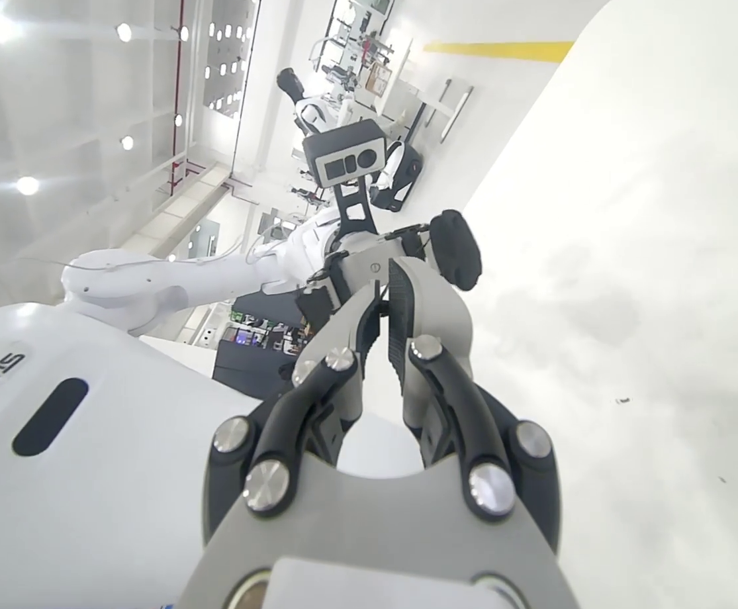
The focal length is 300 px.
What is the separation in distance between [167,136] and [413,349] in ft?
25.516

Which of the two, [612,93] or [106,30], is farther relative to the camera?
[106,30]

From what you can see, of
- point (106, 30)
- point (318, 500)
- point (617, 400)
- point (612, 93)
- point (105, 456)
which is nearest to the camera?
point (318, 500)

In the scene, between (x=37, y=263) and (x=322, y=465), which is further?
(x=37, y=263)

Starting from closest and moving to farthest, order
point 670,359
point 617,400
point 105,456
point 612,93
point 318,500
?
point 318,500
point 670,359
point 617,400
point 105,456
point 612,93

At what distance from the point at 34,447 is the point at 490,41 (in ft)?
10.744

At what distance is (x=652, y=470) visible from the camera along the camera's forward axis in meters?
0.249

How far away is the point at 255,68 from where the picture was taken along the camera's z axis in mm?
5726

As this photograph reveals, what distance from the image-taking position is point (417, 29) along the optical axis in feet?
14.405

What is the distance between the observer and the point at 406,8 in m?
4.900

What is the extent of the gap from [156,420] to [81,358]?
0.337 ft

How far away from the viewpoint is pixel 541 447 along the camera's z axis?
0.223ft

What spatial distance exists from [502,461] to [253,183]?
777.1cm

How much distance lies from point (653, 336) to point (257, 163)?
25.242ft

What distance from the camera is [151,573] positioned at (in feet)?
1.030

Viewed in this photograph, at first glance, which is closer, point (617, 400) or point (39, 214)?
point (617, 400)

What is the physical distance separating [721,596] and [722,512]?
0.051m

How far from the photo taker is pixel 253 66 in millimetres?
5705

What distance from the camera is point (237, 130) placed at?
626.4cm

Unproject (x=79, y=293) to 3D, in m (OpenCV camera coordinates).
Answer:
(-0.402, -0.019, 0.432)

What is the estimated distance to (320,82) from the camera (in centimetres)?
577.2

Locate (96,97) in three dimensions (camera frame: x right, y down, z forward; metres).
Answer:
(-3.920, -3.009, 4.178)

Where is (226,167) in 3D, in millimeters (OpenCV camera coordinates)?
(-3245, -3161, 6606)
